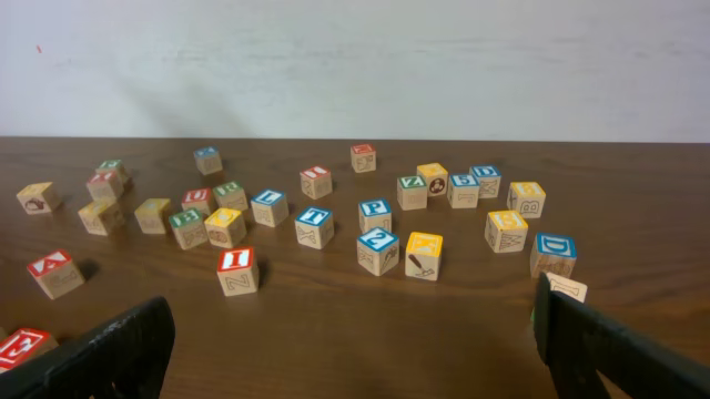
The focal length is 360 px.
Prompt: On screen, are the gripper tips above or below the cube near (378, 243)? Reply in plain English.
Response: In the shot, the gripper tips are below the cube near (378, 243).

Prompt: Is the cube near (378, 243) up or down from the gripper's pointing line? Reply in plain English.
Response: To aim directly at the cube near (378, 243), the end effector must shift, in its own frame, down.

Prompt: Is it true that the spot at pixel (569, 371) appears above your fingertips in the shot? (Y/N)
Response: N.

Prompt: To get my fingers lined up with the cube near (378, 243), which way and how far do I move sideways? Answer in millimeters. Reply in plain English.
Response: For the fingers to line up with the cube near (378, 243), the hand should shift 24 millimeters right.

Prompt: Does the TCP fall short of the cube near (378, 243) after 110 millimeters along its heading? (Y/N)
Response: Y

